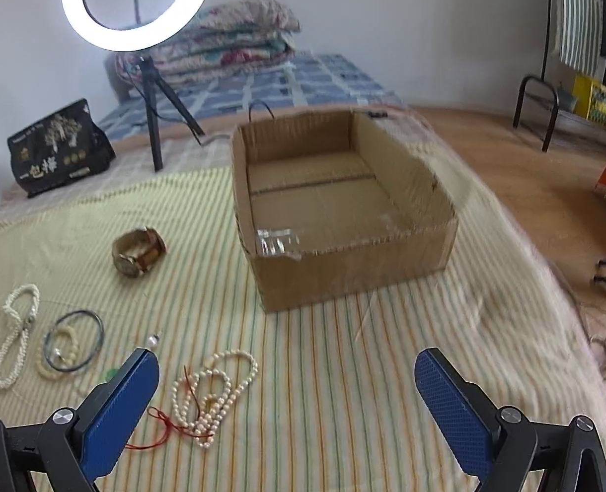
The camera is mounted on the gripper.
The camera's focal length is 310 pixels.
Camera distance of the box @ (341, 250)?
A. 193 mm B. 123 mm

A

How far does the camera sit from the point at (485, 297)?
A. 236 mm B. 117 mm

A

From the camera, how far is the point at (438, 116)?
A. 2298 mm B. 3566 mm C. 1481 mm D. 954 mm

C

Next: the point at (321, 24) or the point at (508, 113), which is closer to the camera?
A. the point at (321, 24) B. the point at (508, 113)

A

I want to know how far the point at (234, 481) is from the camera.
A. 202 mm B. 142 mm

B

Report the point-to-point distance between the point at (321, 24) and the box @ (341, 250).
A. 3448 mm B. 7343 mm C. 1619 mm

C

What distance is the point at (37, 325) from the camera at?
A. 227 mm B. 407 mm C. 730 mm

A

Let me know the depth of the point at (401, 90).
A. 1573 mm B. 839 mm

A

